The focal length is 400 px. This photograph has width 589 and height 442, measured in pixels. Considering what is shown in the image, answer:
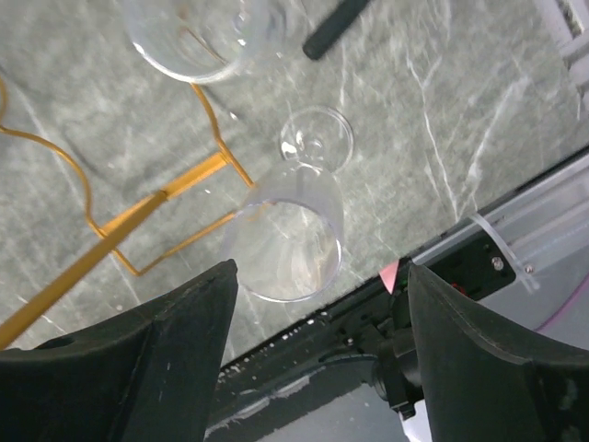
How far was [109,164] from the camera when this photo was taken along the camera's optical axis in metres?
0.41

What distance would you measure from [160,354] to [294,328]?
1.285ft

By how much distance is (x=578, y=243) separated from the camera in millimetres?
376

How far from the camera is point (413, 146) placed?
1.184 ft

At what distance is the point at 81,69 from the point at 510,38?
0.37 metres

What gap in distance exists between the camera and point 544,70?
1.047 ft

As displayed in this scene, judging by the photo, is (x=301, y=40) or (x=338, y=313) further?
(x=338, y=313)

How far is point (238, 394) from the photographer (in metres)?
0.52

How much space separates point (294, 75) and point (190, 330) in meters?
0.29

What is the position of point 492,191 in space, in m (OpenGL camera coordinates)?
(0.192, 0.028, -0.369)

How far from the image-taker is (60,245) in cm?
45.5

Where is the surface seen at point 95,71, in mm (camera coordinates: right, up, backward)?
(-175, 132, -370)

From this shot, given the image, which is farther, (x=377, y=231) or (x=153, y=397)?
(x=377, y=231)

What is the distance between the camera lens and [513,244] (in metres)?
0.39

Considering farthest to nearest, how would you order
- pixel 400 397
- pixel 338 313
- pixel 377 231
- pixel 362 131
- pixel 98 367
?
1. pixel 338 313
2. pixel 377 231
3. pixel 362 131
4. pixel 400 397
5. pixel 98 367

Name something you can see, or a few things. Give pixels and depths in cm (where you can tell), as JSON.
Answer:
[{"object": "clear wine glass", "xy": [286, 235]}, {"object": "table", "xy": [454, 83], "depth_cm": 33.3}]

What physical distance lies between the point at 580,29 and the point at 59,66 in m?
0.46

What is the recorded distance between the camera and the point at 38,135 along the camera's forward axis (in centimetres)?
40.4
